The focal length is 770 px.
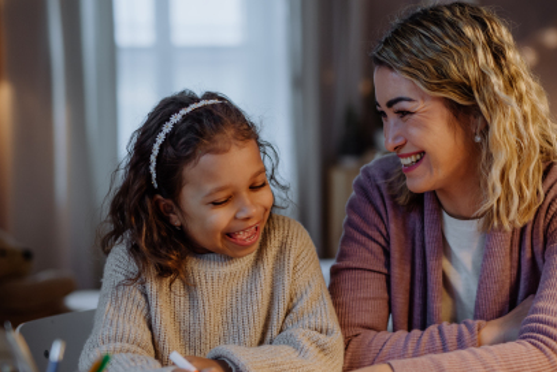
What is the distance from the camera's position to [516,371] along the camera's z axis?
1028mm

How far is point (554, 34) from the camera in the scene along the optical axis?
4.57 metres

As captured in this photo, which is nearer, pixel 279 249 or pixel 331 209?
pixel 279 249

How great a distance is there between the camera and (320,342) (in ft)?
3.83

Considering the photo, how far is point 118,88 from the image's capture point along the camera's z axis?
4.04m

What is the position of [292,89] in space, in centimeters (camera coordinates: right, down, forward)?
(8, -52, 422)

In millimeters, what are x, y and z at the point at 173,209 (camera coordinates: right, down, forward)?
(-171, 39, 1265)

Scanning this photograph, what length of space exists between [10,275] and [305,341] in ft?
7.32

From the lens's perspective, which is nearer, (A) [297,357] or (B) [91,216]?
(A) [297,357]

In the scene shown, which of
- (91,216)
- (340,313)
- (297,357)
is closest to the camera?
(297,357)

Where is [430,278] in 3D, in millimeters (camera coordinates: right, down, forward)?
(275, 167, 1377)

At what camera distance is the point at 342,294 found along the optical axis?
136 centimetres

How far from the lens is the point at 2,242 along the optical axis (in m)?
3.10

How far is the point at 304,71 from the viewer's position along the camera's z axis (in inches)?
166

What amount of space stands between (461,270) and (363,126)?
2.95m

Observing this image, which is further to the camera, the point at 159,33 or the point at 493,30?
the point at 159,33

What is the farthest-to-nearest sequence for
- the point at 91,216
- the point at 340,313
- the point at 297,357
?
the point at 91,216
the point at 340,313
the point at 297,357

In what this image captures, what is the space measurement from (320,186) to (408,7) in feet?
9.57

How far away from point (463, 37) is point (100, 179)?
9.87ft

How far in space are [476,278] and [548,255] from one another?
18 centimetres

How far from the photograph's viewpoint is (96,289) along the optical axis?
406cm

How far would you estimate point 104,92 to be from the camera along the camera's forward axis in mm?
3998

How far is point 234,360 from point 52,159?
314 cm
